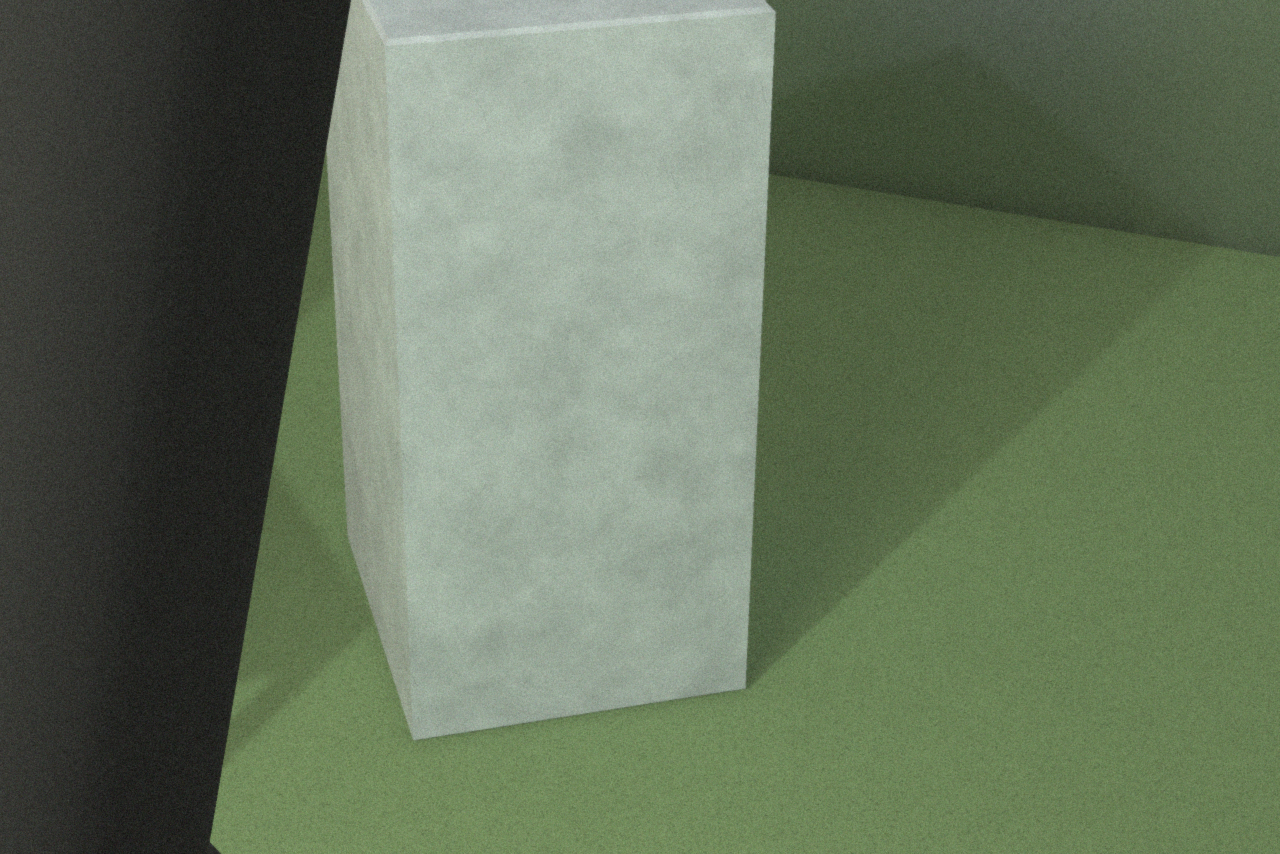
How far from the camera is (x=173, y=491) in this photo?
0.402 m

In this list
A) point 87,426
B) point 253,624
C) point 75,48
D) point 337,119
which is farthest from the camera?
point 253,624

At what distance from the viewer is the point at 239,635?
444mm

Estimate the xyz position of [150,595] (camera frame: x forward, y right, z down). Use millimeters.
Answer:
(413, -83, 29)

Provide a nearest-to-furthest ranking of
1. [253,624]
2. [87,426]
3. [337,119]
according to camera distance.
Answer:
[87,426], [337,119], [253,624]

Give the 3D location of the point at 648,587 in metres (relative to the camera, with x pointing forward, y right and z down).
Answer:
(2.184, 0.008, 0.144)

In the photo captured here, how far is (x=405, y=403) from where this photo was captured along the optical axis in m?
2.023

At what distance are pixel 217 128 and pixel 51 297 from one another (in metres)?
0.039

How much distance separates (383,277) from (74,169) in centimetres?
166.0

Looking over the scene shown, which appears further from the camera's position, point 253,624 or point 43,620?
point 253,624

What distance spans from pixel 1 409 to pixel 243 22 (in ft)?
0.263

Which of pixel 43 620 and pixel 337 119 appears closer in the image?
pixel 43 620

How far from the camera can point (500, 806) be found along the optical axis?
212.5cm

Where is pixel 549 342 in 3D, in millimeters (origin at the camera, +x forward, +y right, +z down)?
(2031, -75, -70)

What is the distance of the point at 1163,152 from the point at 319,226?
1075 mm

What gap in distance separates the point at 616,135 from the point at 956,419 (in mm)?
880

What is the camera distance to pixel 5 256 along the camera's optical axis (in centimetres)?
38.0

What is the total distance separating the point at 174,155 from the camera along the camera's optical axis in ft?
1.202

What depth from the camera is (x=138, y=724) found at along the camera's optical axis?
428 millimetres

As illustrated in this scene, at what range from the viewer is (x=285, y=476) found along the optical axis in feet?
8.509

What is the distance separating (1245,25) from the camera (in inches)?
116.55

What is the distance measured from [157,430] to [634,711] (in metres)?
1.871
